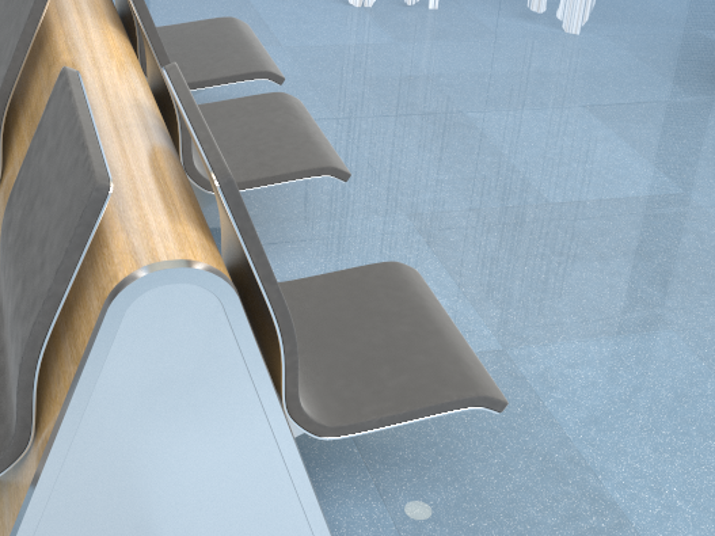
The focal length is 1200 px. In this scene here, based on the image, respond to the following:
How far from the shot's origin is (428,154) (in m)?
4.10

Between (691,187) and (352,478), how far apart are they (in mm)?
1946

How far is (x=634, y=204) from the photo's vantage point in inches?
153

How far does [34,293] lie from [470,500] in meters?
1.12

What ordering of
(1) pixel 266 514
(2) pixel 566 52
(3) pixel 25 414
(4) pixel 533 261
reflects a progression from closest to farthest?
(3) pixel 25 414
(1) pixel 266 514
(4) pixel 533 261
(2) pixel 566 52

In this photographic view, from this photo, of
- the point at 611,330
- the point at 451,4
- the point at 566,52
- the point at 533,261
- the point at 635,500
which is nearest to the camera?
the point at 635,500

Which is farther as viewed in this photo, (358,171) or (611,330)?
(358,171)

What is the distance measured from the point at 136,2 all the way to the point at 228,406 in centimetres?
110

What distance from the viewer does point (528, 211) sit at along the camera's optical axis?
3.79 m

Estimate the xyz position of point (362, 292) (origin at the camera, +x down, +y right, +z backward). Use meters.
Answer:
(0.05, 0.01, -2.52)

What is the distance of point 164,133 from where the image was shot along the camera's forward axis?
2.27m

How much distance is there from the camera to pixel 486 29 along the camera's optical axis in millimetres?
5292

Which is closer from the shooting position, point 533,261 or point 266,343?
point 266,343

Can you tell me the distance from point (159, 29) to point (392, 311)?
70.3 inches

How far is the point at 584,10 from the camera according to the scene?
5.27 m

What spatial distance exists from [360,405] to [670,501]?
2.77ft

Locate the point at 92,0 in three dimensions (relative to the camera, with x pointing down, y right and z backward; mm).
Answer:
(-636, -630, -2814)

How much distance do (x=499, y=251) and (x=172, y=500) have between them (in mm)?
1748

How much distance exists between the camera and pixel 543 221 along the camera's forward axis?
12.3 feet

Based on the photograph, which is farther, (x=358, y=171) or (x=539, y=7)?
(x=539, y=7)

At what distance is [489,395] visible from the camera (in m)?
2.24

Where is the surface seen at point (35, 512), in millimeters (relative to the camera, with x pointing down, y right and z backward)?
(390, -515, -1934)

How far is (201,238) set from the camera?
1.91 meters
